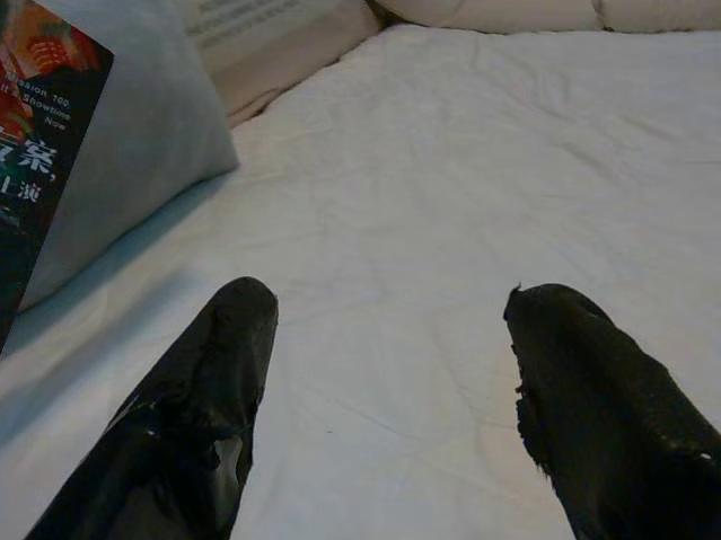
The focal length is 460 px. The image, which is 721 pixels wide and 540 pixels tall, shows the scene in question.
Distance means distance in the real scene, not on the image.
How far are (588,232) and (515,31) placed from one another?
2.157ft

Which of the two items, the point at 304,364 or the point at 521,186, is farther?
the point at 521,186

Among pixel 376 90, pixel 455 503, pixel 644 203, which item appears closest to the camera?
pixel 455 503

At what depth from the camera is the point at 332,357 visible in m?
0.316

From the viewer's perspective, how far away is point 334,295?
1.190 ft

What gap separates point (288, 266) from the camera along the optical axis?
39.4 cm

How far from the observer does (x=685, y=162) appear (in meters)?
0.488

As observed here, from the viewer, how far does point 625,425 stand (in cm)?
6.2

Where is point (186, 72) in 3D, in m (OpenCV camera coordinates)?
(-0.170, -0.193, 0.442)

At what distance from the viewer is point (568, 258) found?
384 millimetres

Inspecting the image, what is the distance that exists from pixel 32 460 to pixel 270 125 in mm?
478

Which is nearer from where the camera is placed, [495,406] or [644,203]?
[495,406]

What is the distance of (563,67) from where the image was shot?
2.379 ft

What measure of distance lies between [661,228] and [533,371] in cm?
40.0

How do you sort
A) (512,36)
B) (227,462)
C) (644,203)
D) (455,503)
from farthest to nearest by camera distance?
(512,36) > (644,203) > (455,503) > (227,462)

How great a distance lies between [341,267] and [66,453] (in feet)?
0.747

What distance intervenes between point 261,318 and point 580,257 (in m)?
0.359

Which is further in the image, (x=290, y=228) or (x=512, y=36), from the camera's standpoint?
(x=512, y=36)

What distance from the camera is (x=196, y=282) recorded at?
1.265 ft

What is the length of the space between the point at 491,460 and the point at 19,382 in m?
0.320

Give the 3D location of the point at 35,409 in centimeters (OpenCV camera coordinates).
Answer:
(-21.6, 9.3, 30.2)

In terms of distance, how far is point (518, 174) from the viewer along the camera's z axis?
0.492 meters

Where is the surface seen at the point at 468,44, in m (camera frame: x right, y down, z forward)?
(0.200, -0.419, 0.841)
